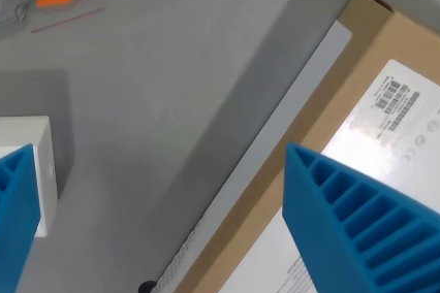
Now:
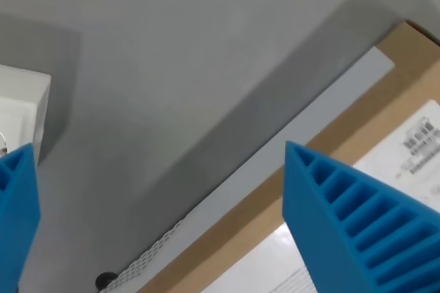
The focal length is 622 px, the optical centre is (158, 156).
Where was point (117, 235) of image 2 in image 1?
[146, 245]
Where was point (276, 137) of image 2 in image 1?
[267, 124]
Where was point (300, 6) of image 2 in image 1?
[256, 0]
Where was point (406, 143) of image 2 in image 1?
[378, 104]
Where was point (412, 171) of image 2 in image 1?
[391, 128]
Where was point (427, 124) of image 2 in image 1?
[392, 82]
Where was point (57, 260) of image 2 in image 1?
[98, 279]
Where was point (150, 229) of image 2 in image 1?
[174, 233]
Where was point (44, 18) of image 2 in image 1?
[31, 66]
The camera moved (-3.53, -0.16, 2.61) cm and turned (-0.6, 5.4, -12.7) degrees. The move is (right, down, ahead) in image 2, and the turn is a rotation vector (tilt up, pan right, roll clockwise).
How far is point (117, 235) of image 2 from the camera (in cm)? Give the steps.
Match in image 1: (146, 245)
Lens distortion: small
Corrected for the turn = (146, 245) rotated by (0.6, -5.4, 12.7) degrees = (69, 228)
Parallax in x = 69 - 117 = -48 px
Pixels from centre = 69 - 158 = -89 px
Depth = (focal length * move right - pixels from centre * move ahead) / parallax = (622 * (-3.53) - (-89) * 2.61) / (-48) = (-2195.66 - (-232.29)) / (-48) = -1963.37 / (-48) = 40.9 cm
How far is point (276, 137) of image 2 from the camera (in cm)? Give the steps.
Match in image 1: (267, 124)
Lens distortion: small
Corrected for the turn = (267, 124) rotated by (0.6, -5.4, 12.7) degrees = (213, 136)
Parallax in x = 213 - 276 = -63 px
Pixels from centre = 213 - 158 = 55 px
Depth = (focal length * move right - pixels from centre * move ahead) / parallax = (622 * (-3.53) - 55 * 2.61) / (-63) = (-2195.66 - 143.55) / (-63) = -2339.21 / (-63) = 37.1 cm
